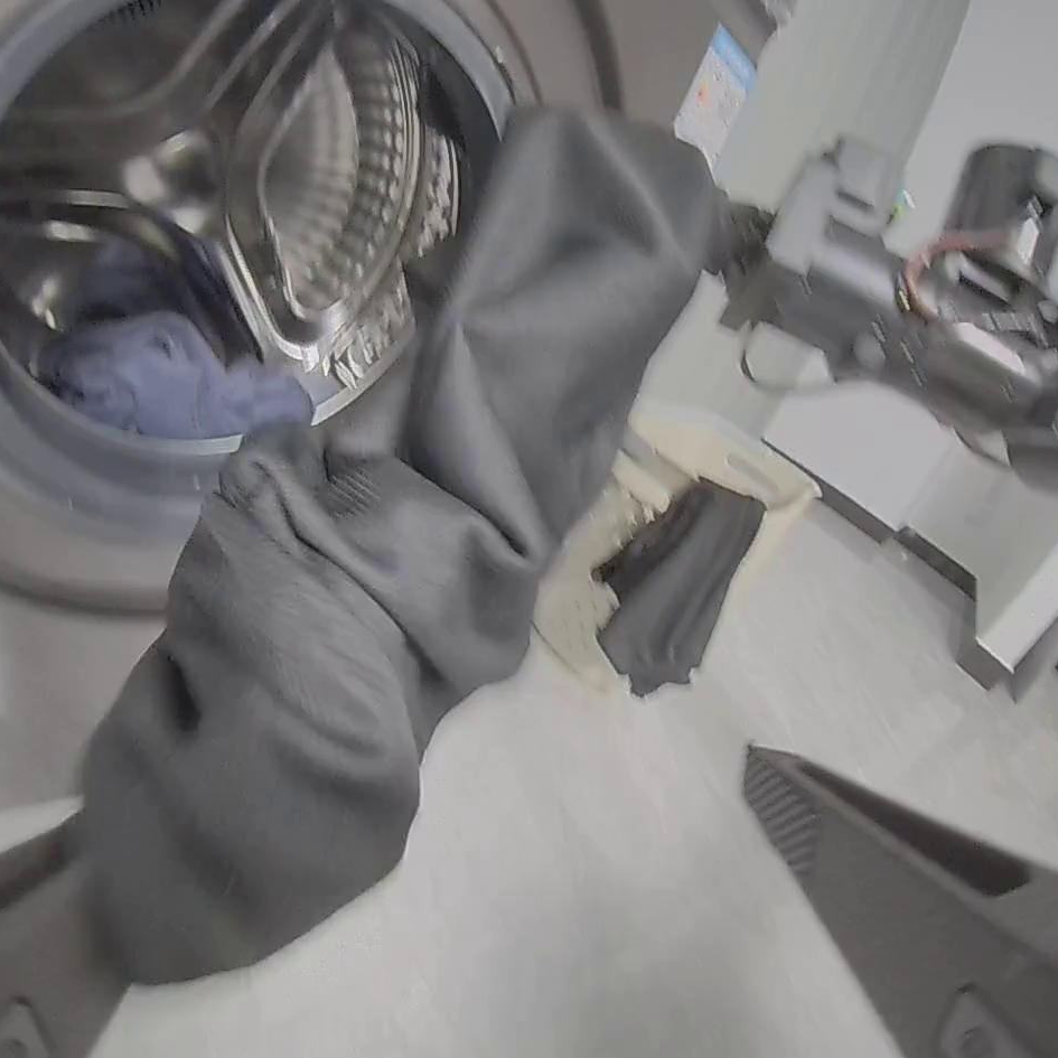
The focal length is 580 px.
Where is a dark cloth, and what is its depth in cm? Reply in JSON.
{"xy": [679, 586], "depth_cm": 62.9}
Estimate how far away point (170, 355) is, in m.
0.443
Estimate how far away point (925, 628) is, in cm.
151.1
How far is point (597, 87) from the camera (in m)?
0.304
